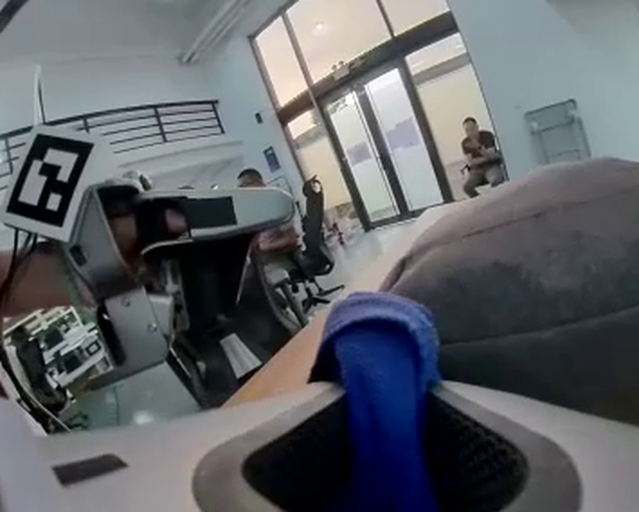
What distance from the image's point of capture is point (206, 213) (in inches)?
7.52

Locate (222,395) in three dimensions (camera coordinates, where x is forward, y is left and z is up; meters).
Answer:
(0.990, 0.385, -0.524)

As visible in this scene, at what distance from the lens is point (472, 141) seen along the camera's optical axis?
2.83 meters

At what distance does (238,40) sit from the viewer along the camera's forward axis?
473.7 cm

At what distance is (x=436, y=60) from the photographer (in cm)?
313.5

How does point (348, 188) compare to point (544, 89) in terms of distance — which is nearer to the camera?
point (544, 89)

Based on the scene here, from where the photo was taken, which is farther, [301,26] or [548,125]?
[301,26]

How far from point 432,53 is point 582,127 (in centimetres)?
231.5

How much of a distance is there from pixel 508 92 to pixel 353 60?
2.52 metres

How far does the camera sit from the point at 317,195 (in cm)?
231.7

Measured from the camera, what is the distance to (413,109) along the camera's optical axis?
362.9 cm

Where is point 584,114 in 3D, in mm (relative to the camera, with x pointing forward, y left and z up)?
(2008, -3021, 1712)

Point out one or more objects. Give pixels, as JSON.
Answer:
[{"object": "backpack", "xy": [620, 273]}, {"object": "blue cloth", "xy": [380, 408]}]

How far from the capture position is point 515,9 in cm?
200.1

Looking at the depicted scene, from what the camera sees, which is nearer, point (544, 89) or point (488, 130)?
point (544, 89)

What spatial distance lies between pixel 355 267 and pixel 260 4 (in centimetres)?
506.6

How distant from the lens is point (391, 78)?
11.988 feet

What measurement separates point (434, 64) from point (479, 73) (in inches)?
31.05
